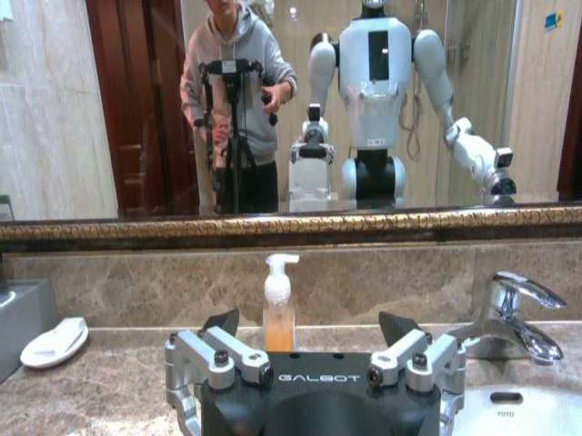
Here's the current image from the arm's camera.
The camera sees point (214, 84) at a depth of 142.6 centimeters.
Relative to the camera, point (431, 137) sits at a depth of 235.4 centimeters.
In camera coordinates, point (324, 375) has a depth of 13.0 centimeters.
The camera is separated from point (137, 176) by 175.5 centimeters.
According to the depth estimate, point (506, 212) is 49.4 centimeters from the camera.
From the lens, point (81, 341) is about 53.8 centimeters away.
